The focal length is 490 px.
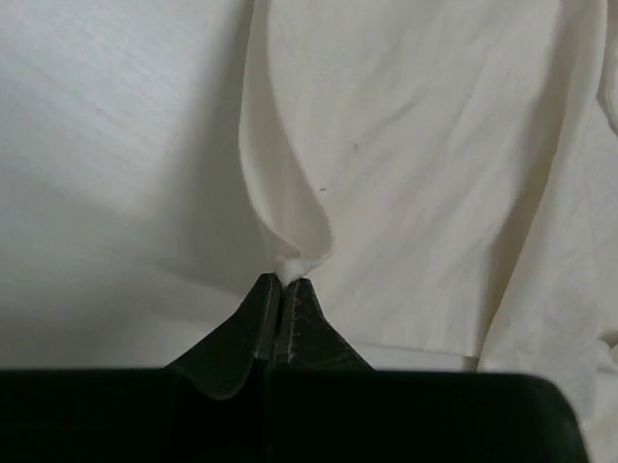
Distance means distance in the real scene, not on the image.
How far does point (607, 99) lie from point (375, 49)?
215 millimetres

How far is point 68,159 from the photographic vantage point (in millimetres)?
161

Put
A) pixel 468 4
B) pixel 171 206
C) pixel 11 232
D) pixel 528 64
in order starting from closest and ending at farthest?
pixel 11 232 < pixel 171 206 < pixel 468 4 < pixel 528 64

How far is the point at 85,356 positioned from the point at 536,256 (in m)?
0.286

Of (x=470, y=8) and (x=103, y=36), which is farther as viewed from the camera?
(x=470, y=8)

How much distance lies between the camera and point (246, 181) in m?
0.203

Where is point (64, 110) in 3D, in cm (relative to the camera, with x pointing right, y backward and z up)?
(-8.0, -15.8, 3.9)

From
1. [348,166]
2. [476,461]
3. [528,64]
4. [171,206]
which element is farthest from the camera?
[528,64]

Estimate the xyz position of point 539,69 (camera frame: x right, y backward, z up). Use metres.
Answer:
(0.147, -0.312, 0.103)

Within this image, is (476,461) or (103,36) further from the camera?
(103,36)

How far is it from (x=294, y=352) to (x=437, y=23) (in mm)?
225

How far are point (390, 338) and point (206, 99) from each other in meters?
0.162

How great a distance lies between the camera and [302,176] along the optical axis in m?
0.220

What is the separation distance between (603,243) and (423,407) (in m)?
0.426

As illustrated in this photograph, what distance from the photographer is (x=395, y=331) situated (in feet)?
0.892

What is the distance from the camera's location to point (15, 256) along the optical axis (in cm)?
15.7

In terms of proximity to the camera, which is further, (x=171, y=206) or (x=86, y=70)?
(x=171, y=206)

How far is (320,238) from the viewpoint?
224 mm

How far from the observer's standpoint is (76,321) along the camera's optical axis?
0.172 m

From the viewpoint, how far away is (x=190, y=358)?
0.084 m

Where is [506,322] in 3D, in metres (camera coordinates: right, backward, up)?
(0.133, -0.330, -0.061)

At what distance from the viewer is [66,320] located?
6.69 inches

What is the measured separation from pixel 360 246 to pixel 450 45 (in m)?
0.120
